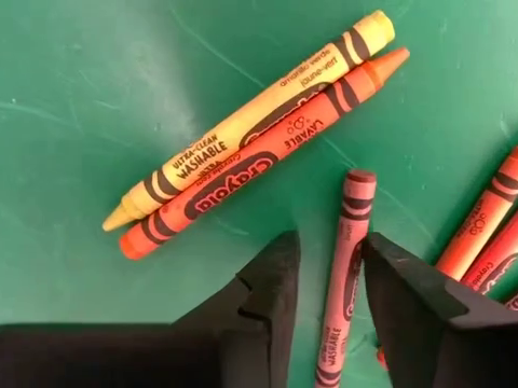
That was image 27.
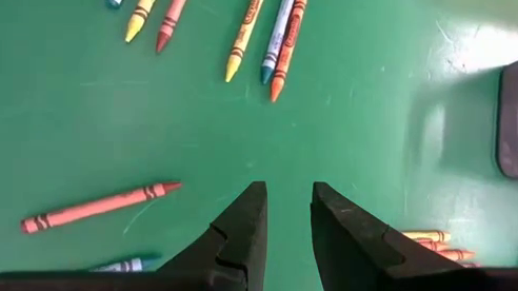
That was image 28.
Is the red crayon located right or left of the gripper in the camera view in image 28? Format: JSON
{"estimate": "left"}

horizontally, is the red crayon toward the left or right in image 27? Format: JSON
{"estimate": "right"}

